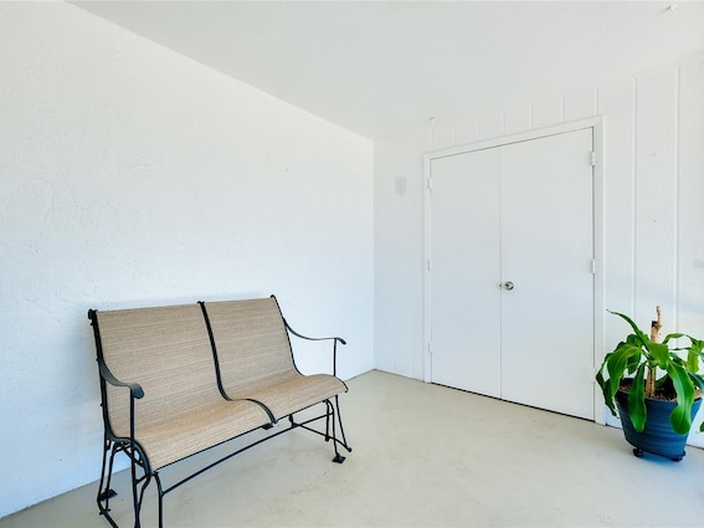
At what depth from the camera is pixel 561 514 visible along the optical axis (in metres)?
1.74

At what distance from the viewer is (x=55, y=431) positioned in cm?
183

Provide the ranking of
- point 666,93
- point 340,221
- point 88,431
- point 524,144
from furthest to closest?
point 340,221 > point 524,144 > point 666,93 > point 88,431

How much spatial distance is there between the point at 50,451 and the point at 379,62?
9.65 feet

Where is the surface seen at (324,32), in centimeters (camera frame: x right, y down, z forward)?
(-16, -134, 212)

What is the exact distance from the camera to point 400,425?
8.86ft

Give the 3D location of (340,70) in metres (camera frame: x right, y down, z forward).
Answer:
(-0.08, -1.35, 2.55)

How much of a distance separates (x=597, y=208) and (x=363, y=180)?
2.12 metres

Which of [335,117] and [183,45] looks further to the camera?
[335,117]

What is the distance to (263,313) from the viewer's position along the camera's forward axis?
2563 mm

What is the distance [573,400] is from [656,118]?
2.09 metres

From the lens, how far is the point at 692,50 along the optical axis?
2.37 meters

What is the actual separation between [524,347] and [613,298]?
29.3 inches

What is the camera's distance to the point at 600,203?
2.75m

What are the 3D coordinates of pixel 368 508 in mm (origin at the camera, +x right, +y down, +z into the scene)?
(75, 1181, 1773)

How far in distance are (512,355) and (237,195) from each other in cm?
260

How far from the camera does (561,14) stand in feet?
6.56

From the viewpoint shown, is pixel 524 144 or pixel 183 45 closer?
pixel 183 45

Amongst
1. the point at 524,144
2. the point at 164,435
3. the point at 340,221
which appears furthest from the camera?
the point at 340,221

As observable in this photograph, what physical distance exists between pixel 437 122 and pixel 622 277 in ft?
6.61

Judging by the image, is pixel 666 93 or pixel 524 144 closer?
pixel 666 93

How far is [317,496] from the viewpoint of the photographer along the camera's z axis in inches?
73.3

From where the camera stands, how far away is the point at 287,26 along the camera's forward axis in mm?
2067
